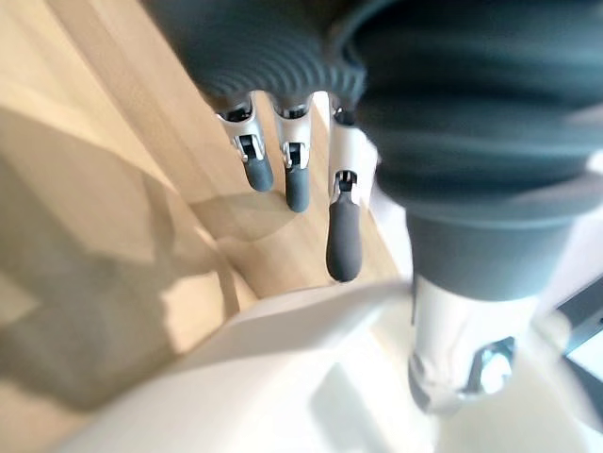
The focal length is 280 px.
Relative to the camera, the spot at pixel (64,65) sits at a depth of 3 inches.
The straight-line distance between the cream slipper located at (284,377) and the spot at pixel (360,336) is 1 inch.
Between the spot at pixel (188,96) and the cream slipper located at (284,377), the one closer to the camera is the cream slipper located at (284,377).
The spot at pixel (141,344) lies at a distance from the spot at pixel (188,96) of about 4 inches.
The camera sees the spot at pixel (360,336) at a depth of 3 inches.
